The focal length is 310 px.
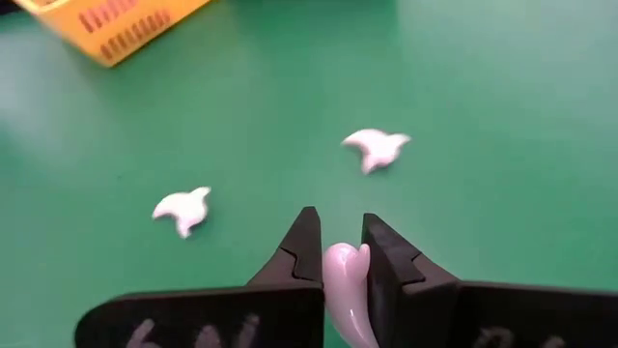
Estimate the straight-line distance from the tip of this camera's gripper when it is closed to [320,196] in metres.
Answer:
0.070

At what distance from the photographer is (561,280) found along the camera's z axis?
0.143m

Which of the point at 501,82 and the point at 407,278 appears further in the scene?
the point at 501,82

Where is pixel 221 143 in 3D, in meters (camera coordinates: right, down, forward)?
(-0.060, -0.021, 0.207)

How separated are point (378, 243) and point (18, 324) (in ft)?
0.627

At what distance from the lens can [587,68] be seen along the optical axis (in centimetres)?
21.0

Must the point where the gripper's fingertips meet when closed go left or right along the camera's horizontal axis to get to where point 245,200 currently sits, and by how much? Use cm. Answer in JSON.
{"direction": "left", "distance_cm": 4.9}

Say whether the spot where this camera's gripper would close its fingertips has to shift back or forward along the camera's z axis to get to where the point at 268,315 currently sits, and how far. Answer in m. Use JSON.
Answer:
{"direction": "back", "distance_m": 0.073}

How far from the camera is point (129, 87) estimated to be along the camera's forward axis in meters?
0.249

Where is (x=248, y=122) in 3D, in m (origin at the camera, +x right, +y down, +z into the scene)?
(-0.044, -0.036, 0.215)

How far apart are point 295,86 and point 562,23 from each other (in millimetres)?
209

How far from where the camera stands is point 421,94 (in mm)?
212

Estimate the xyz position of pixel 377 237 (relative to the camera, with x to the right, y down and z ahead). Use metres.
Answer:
(0.018, 0.017, 0.086)

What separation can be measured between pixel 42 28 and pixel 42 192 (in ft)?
0.725

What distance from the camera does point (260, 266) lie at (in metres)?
0.160

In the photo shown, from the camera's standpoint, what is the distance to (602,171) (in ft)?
0.557

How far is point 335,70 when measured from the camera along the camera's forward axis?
0.234 metres

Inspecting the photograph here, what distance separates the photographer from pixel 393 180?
0.589ft

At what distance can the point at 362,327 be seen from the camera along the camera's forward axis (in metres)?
0.086

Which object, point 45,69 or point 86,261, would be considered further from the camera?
point 45,69

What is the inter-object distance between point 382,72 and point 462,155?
84mm

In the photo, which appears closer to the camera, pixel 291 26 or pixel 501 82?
pixel 501 82

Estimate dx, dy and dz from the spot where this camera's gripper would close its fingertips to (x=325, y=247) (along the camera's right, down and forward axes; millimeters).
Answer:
(-4, 19, 53)

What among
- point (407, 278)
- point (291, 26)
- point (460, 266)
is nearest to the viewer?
point (407, 278)

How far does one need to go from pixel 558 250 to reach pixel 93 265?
0.241 metres

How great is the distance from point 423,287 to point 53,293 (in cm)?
19.3

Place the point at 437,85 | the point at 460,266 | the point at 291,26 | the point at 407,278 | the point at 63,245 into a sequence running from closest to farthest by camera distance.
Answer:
the point at 407,278, the point at 460,266, the point at 63,245, the point at 437,85, the point at 291,26
